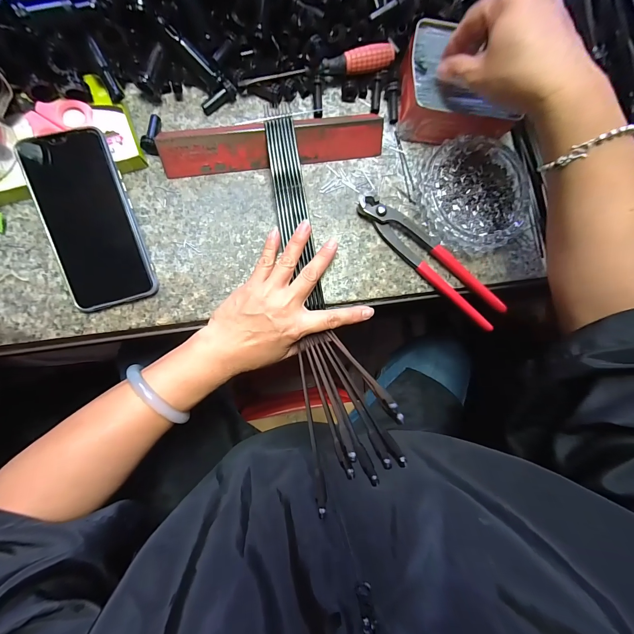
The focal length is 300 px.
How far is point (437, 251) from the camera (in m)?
0.322
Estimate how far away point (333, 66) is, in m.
0.303
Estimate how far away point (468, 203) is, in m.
0.319
